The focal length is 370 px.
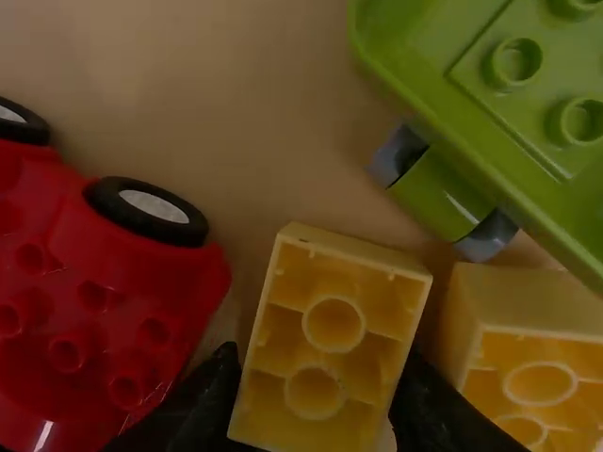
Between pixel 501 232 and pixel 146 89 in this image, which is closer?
pixel 501 232

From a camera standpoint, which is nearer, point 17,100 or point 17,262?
point 17,262

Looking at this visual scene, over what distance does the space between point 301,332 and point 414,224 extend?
39 mm

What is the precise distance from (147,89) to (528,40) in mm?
88

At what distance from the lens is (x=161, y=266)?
0.248 ft

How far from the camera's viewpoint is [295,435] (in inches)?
3.10

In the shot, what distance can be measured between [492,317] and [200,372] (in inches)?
2.32

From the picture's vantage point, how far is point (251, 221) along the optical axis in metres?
0.099

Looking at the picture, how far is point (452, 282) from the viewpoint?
0.089 metres

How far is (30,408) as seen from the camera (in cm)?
7.9

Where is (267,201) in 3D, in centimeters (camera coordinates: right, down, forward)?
(-1.1, -0.8, 9.7)

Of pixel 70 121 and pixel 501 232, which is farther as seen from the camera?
pixel 70 121

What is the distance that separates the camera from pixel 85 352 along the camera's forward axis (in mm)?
80

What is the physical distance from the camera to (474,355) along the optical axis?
7.1cm

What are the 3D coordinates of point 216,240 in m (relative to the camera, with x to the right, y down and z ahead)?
(-0.026, 0.003, 0.101)

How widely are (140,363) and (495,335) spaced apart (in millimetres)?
74

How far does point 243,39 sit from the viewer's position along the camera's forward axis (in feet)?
0.302
